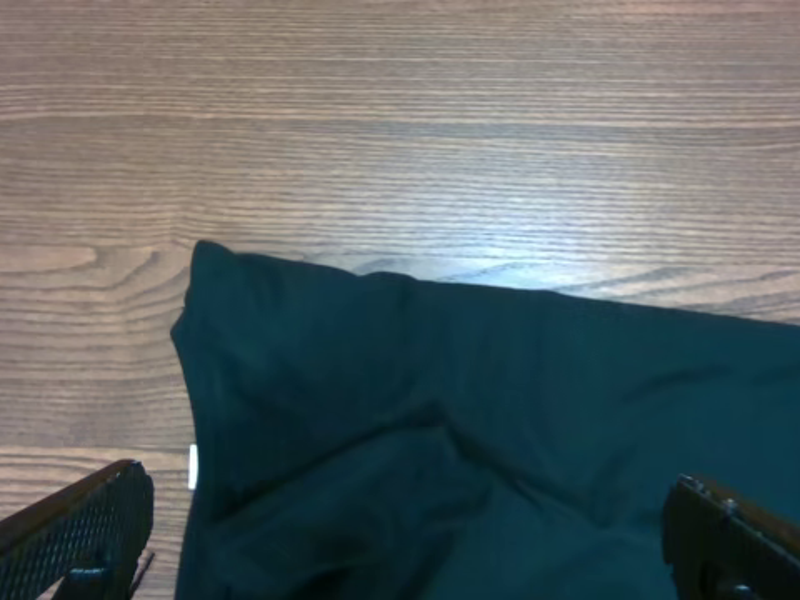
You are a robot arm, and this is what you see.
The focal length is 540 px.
Horizontally, the dark fabric at pixel [452, 430] is offset from the gripper to the right.
Counting only the direction the gripper points, the dark fabric at pixel [452, 430] is ahead of the jaw tips by 191 millimeters.
